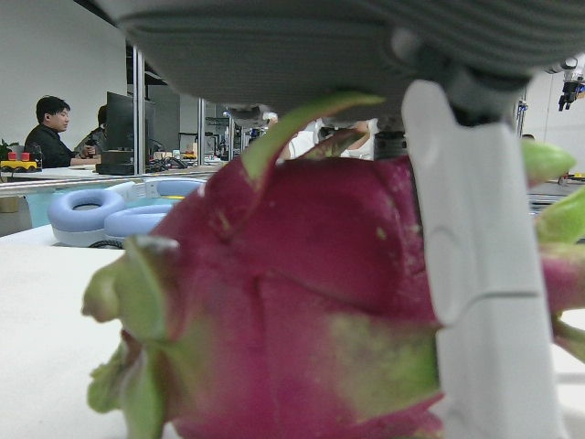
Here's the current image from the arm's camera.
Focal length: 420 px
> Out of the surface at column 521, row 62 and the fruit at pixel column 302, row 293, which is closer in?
surface at column 521, row 62
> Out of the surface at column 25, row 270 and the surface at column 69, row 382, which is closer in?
surface at column 69, row 382
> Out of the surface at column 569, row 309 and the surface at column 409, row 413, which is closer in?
surface at column 409, row 413
